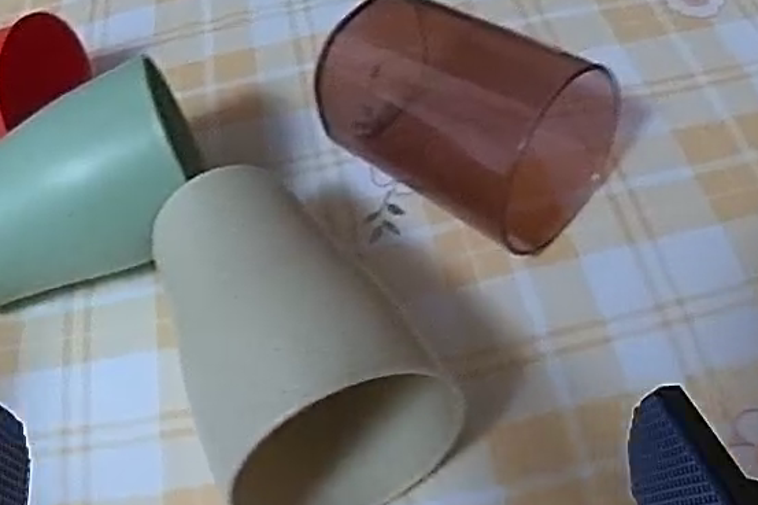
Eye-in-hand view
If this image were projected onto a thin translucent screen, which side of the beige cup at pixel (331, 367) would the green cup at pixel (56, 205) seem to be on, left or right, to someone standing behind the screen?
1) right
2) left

1)

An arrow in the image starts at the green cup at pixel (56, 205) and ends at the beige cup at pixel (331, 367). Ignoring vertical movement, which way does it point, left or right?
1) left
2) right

2)

